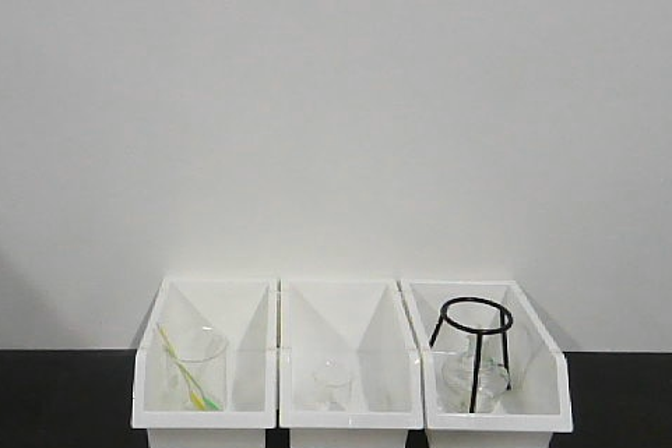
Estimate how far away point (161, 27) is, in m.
0.790
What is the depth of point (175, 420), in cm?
73.7
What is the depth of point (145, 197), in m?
0.873
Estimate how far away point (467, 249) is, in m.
0.899
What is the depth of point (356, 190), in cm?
86.7
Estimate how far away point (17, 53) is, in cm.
81.0
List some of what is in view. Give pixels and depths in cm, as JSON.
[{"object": "small clear glass beaker", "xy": [331, 387], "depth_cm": 87.3}, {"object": "black wire tripod stand", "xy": [471, 297], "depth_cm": 91.1}, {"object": "clear glass flask", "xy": [457, 388], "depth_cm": 84.4}]
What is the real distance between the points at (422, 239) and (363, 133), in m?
0.161
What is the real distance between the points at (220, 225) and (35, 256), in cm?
24.9
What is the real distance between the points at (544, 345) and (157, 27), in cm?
57.8
